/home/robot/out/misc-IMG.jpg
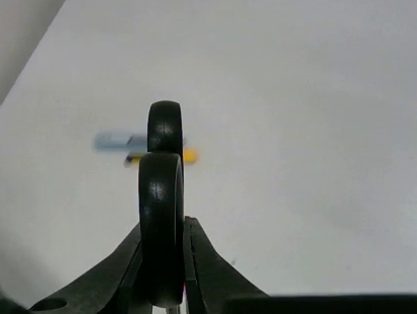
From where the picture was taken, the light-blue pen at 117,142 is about 20.5 inches away.
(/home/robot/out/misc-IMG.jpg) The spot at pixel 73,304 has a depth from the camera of 2.7 inches.
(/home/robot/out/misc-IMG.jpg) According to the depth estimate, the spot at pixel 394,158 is 14.2 inches from the camera.
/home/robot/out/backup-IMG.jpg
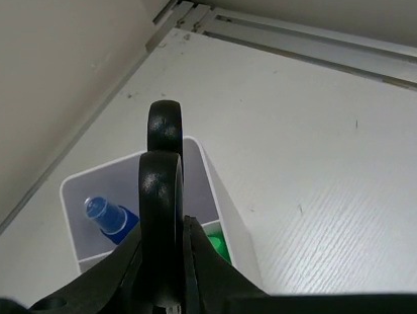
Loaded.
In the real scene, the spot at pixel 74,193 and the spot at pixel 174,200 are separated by 6.4 inches, point to point.
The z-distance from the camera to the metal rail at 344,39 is 16.6 inches.
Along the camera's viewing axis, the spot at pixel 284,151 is 14.5 inches out.
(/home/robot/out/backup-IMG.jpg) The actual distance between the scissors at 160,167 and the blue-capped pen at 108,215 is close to 5.5 inches.
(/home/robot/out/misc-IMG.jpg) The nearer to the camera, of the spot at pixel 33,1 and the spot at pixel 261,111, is the spot at pixel 261,111.
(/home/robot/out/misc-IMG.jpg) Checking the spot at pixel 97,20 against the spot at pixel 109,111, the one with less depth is the spot at pixel 109,111.
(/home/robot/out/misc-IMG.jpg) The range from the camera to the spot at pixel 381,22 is 16.4 inches.
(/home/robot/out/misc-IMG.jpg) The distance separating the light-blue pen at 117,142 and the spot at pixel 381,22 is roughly 13.1 inches.
